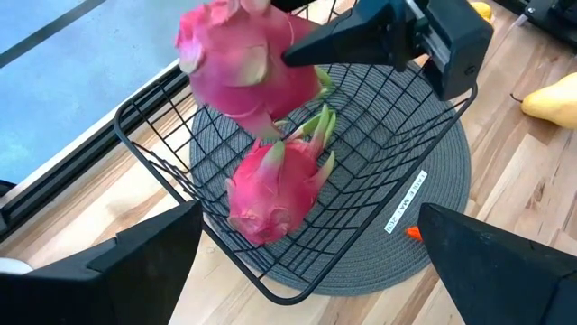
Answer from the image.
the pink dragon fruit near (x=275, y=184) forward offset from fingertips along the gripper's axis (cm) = 15.7
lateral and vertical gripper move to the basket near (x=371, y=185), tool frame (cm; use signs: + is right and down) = (+9.4, +9.7)
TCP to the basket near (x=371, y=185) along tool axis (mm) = 248
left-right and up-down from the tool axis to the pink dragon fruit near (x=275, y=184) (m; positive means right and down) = (-0.025, +0.056)
